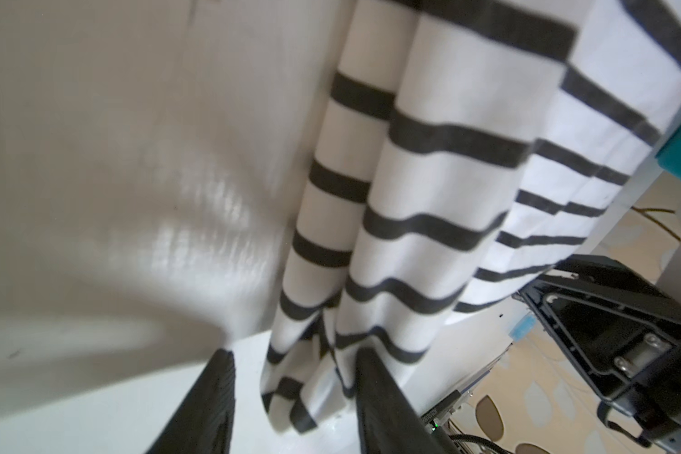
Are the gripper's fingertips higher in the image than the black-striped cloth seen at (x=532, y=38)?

No.

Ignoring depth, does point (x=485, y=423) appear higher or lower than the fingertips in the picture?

In the picture, point (x=485, y=423) appears lower than the fingertips.

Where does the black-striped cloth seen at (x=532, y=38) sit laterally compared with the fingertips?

Should be 41 millimetres to the right.

